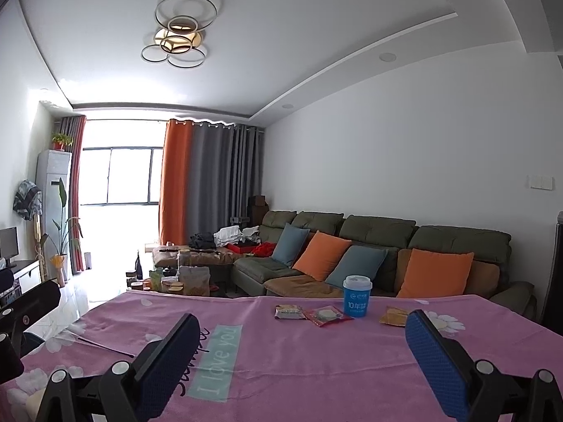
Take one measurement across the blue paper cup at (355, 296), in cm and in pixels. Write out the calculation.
Real span: about 5.4 cm
Opposite edges: (343, 296), (370, 296)
Apparent span = 370 - 343 = 27 px
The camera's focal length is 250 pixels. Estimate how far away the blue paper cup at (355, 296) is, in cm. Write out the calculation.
Depth = focal length * real span / apparent span = 250 * 5.4 / 27 = 50.0 cm
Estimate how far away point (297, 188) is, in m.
3.295
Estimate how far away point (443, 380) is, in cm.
7.1
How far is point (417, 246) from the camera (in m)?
1.612
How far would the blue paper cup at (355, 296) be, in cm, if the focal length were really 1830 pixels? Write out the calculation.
Depth = focal length * real span / apparent span = 1830 * 5.4 / 27 = 366.0 cm
